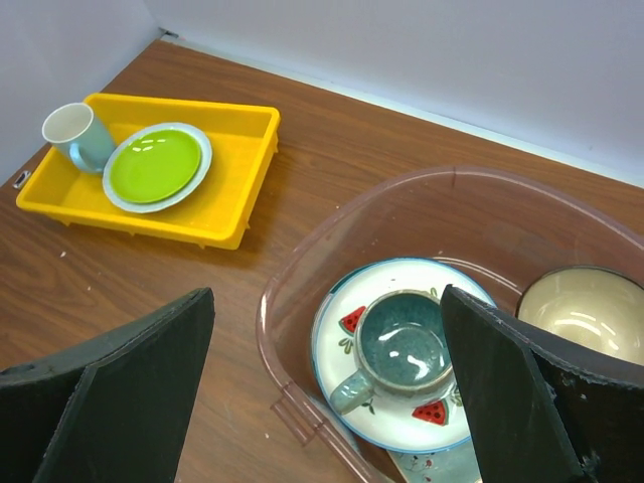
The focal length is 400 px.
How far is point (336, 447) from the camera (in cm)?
31.4
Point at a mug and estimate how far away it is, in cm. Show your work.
Pixel: (72, 128)
Edges: (65, 154), (98, 117)
Span in pixels = sqrt((98 - 65)**2 + (154 - 117)**2) = 50 px
Actual span ~ 7.6 cm
Depth = focal length * actual span / span in pixels = 400 * 7.6 / 50 = 60.8 cm
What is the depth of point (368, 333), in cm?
37.0
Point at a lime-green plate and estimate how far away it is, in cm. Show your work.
Pixel: (157, 163)
Edges: (112, 187), (198, 144)
Span in pixels = sqrt((198 - 112)**2 + (187 - 144)**2) = 96 px
Actual span ~ 15.1 cm
Depth = focal length * actual span / span in pixels = 400 * 15.1 / 96 = 62.9 cm
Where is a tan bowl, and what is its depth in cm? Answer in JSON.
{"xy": [591, 306], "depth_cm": 39.1}
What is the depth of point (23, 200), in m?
0.605
